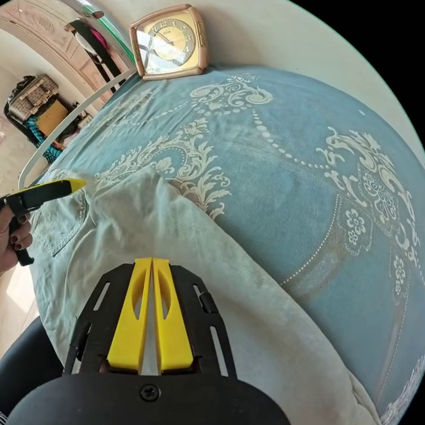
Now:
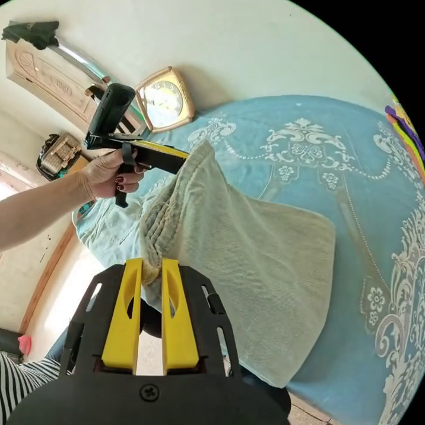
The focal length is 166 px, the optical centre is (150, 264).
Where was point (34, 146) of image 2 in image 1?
[6, 89]
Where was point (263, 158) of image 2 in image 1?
[322, 174]
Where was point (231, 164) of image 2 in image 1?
[263, 159]
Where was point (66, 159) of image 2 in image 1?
[38, 104]
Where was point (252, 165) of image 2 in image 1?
[303, 178]
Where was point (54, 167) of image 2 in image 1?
[23, 114]
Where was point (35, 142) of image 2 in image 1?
[9, 85]
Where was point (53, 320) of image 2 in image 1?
[15, 285]
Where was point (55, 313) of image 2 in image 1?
[17, 277]
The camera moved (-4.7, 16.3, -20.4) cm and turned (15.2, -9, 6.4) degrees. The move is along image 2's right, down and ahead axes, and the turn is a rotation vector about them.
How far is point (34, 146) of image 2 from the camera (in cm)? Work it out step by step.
Match in image 1: (6, 89)
Lens distortion: too large to triangulate
Estimated depth ≈ 195.7 cm
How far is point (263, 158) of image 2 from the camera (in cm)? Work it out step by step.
Match in image 1: (322, 174)
Lens distortion: too large to triangulate
Estimated depth ≈ 33.9 cm
